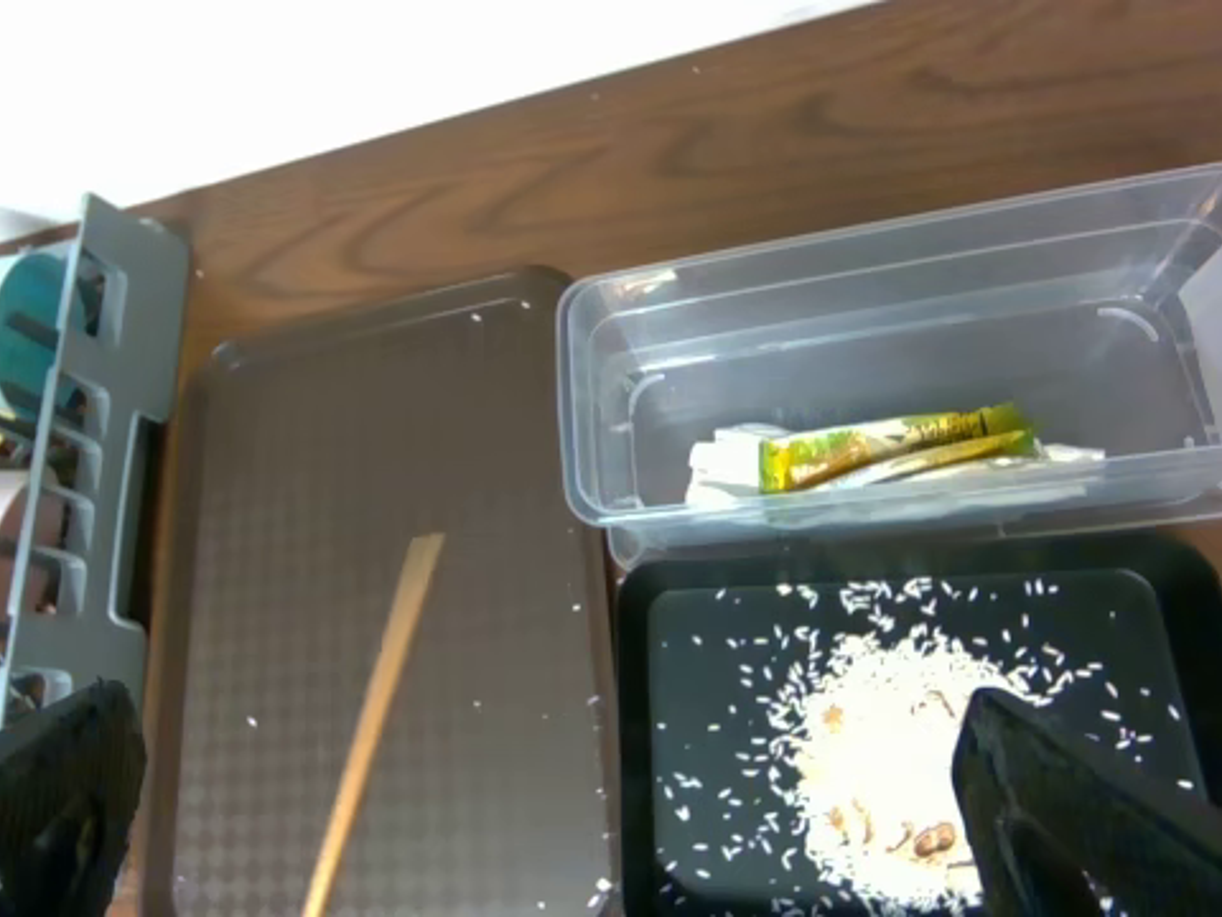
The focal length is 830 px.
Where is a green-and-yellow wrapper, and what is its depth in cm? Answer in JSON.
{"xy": [813, 457], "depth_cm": 42.6}
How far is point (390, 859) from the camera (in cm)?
45.8
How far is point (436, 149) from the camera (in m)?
0.627
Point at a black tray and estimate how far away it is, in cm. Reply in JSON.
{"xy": [1141, 576], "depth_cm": 39.4}
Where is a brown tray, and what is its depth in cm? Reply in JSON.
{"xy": [367, 434], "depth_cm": 55.7}
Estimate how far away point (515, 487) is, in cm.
51.1
